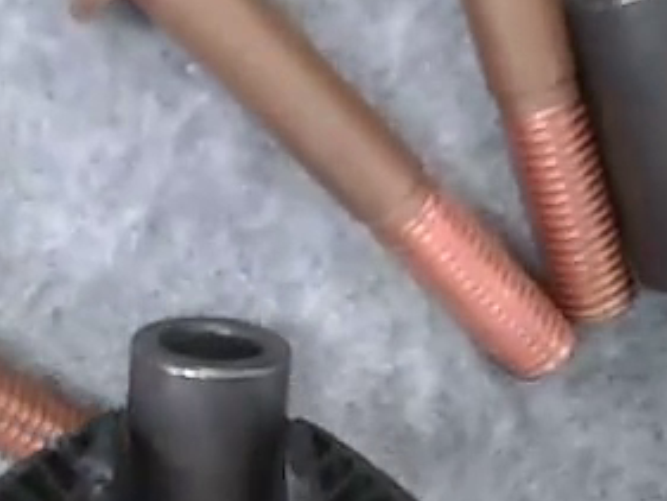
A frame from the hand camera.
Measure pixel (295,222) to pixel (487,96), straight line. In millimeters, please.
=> Around 27mm
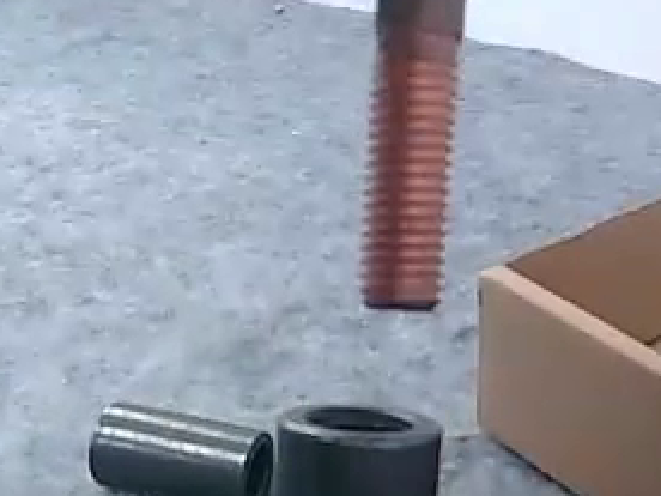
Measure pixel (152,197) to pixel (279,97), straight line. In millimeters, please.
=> Around 93mm
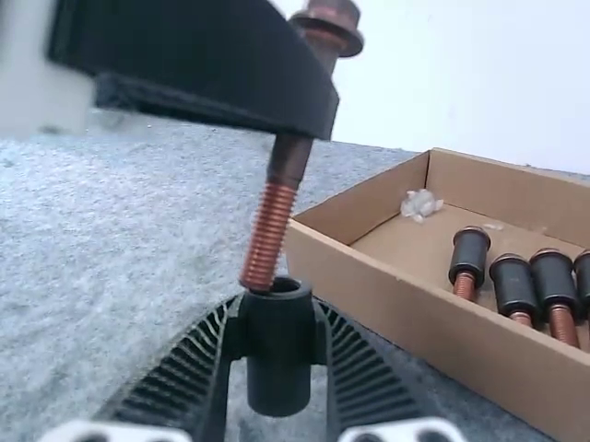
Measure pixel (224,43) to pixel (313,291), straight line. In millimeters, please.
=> Around 169mm
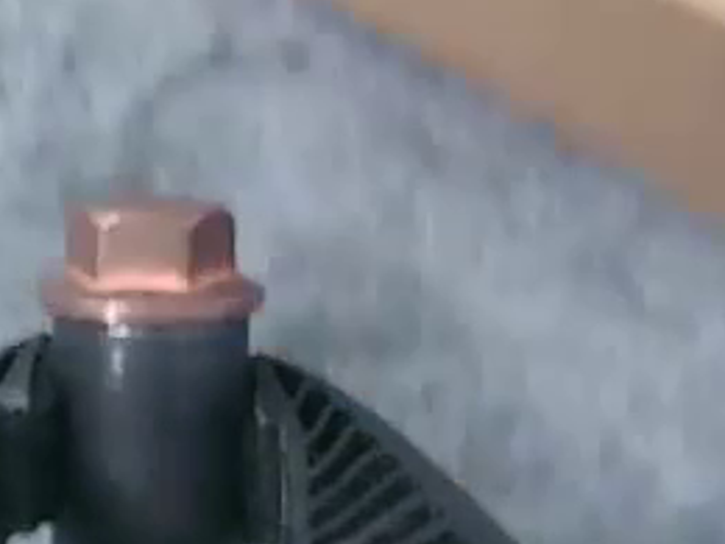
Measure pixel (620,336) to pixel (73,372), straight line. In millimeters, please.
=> Around 72mm
